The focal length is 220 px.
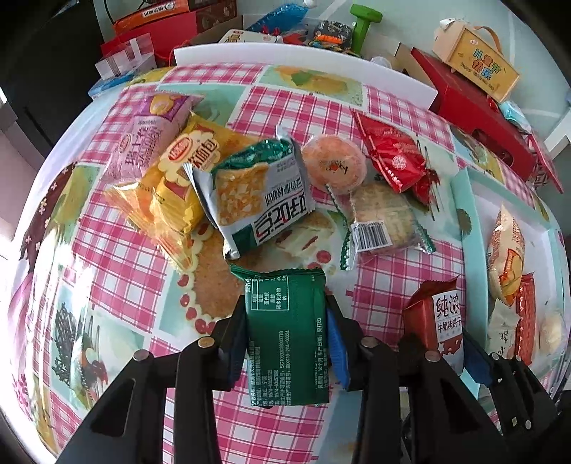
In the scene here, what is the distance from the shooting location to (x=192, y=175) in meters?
0.09

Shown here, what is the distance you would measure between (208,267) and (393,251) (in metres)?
0.13

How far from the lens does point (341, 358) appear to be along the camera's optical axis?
7.5 cm

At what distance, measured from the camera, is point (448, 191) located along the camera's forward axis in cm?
17.7

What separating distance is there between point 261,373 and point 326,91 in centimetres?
25.7

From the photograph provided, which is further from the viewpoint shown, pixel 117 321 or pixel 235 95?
pixel 235 95

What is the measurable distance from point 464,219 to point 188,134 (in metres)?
0.24

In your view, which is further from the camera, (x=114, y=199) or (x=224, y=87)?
(x=224, y=87)

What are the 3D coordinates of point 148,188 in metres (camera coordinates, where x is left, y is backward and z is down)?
(0.074, -0.100, -0.031)

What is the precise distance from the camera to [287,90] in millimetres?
188

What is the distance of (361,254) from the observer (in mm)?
147

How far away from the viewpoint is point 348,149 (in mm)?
130

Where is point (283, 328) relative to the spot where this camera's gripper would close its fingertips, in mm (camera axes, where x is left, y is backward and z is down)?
(0, 31, 5)

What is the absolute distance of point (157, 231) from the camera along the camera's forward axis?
11.6 cm

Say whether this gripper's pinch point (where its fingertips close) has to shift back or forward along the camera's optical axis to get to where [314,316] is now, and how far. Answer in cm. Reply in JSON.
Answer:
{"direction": "back", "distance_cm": 2.8}

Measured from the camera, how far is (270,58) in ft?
0.72

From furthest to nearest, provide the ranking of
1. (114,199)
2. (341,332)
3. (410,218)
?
(410,218)
(114,199)
(341,332)

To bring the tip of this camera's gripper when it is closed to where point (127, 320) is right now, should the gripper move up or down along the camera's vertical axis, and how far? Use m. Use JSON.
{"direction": "down", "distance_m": 0.019}

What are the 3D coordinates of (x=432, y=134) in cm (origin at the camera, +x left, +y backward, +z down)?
(-17.8, -19.4, -13.4)

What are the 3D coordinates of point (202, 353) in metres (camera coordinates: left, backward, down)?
(0.031, -0.071, 0.040)

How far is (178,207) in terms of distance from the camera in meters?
0.11

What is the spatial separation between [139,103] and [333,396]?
1.114 ft

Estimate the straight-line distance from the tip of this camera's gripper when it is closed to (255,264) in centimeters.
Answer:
3.1

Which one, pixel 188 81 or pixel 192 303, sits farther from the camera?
pixel 188 81

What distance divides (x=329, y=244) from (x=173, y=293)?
0.11 m

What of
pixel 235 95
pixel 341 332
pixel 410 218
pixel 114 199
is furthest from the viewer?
pixel 235 95

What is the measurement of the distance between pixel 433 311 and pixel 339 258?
0.241 ft
